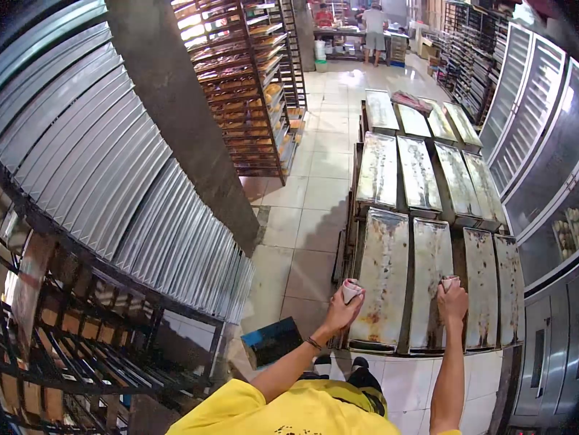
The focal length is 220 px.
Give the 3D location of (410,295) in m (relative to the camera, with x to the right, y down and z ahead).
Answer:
(0.337, 0.215, 0.528)

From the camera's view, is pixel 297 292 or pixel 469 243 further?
pixel 297 292

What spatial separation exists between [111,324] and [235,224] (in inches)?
50.91

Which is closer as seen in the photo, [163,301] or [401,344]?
[401,344]

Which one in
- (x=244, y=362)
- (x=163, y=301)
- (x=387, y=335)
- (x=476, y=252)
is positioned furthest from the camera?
(x=163, y=301)

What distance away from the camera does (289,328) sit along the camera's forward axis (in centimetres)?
138.6

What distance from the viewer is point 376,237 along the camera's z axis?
25.00 inches

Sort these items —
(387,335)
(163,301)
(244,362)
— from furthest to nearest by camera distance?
(163,301) > (244,362) > (387,335)

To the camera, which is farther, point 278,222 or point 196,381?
point 278,222

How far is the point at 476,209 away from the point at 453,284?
0.362 metres

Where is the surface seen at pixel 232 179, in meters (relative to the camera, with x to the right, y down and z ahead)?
(-0.344, -0.235, 1.315)

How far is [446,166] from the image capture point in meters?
0.766

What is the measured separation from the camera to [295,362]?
431 mm

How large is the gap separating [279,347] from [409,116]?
169.4 cm

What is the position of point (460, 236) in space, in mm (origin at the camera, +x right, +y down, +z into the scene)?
(595, 61, 604)

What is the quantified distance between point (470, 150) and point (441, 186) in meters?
0.392

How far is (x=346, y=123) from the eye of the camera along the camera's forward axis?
256.6cm

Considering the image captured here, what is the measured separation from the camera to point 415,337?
1.514 ft

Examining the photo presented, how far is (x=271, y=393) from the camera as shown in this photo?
387 millimetres

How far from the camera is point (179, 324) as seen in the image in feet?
4.967

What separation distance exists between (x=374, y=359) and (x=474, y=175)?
1.269 metres

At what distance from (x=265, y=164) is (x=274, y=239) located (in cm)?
76.3

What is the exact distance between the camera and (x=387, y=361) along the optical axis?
46.23 inches
